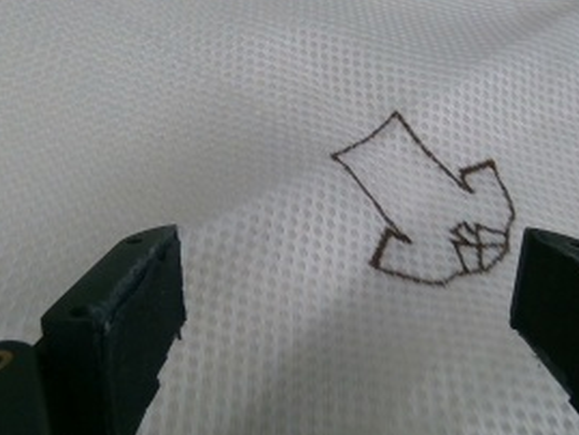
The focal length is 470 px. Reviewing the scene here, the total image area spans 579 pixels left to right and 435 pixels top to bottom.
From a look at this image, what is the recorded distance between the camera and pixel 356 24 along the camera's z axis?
0.628 feet

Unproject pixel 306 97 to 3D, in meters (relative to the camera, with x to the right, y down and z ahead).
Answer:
(0.006, -0.043, 0.168)

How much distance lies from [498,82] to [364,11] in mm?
63

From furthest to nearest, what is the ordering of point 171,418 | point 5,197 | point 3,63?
point 3,63
point 5,197
point 171,418

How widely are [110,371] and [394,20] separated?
0.182 metres

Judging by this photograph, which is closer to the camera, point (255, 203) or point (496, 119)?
point (255, 203)

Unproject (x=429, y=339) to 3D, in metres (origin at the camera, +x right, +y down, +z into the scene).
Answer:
(0.043, 0.037, 0.139)

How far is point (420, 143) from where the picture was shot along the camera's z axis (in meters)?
0.165

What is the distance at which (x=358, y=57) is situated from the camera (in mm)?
180

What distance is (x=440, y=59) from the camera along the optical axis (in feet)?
0.612

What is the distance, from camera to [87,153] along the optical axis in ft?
0.504

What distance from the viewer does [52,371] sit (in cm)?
6.6

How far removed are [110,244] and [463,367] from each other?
11.2 cm

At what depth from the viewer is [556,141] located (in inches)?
7.09

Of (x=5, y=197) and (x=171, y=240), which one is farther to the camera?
(x=5, y=197)

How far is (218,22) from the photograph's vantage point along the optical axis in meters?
0.180

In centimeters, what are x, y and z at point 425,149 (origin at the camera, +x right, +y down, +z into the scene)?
(4.8, -2.4, 16.5)

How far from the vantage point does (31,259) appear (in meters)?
0.138

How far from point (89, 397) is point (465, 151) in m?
0.147

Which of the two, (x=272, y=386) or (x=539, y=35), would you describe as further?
(x=539, y=35)

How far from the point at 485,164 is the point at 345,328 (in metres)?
0.084

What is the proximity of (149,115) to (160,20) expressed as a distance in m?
0.043

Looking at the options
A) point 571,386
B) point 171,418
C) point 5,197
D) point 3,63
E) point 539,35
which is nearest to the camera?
point 571,386
